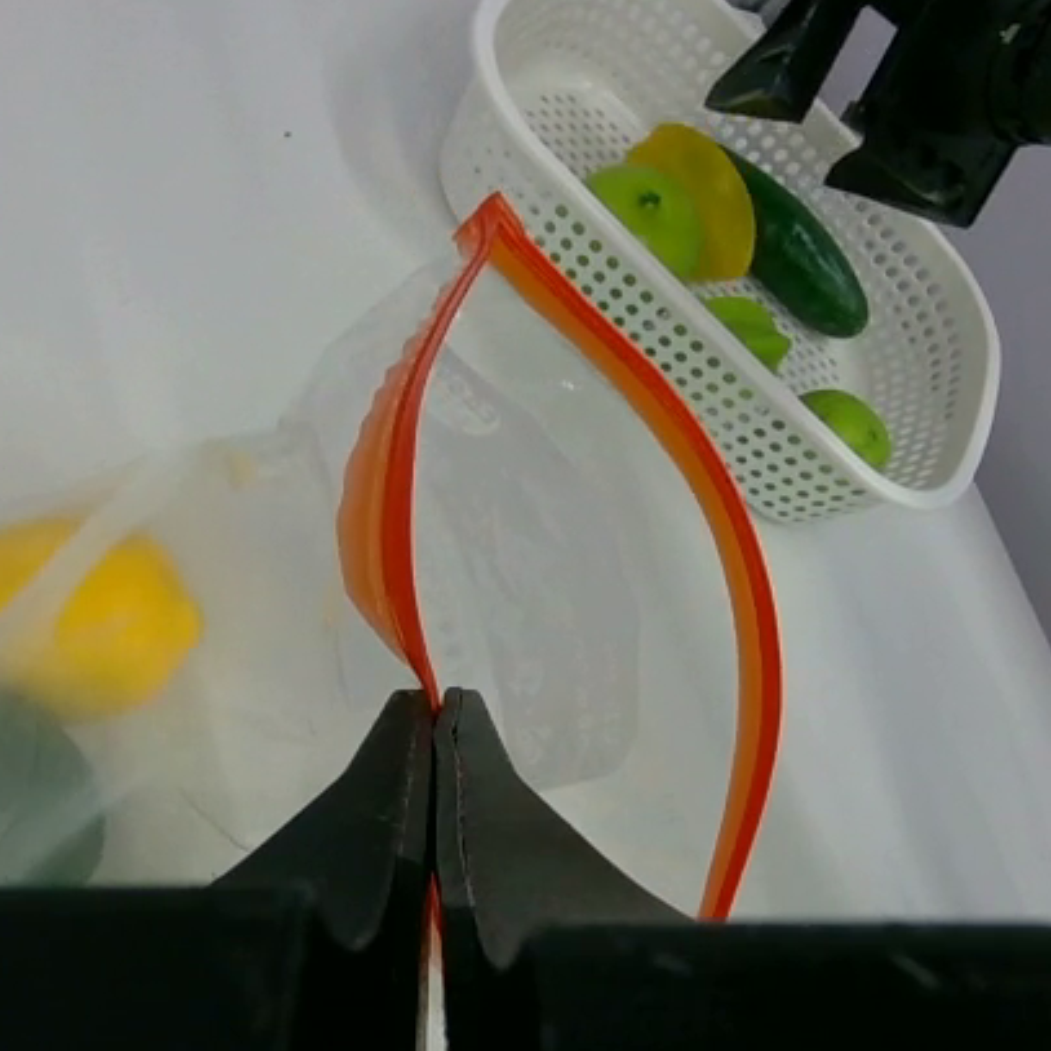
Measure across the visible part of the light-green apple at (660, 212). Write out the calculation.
True size: about 6.2 cm
Opposite edges: (614, 166), (700, 252)
Size in the image = sqrt((700 - 614)^2 + (252 - 166)^2) = 122 px
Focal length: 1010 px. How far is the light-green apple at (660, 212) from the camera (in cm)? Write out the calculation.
Distance = focal length * true size / size in the image = 1010 * 6.2 / 122 = 51.3 cm
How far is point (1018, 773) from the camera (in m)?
0.61
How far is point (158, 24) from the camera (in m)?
0.49
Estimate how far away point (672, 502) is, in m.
0.54
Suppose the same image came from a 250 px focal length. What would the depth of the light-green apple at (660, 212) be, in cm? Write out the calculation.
Distance = focal length * true size / size in the image = 250 * 6.2 / 122 = 12.7 cm
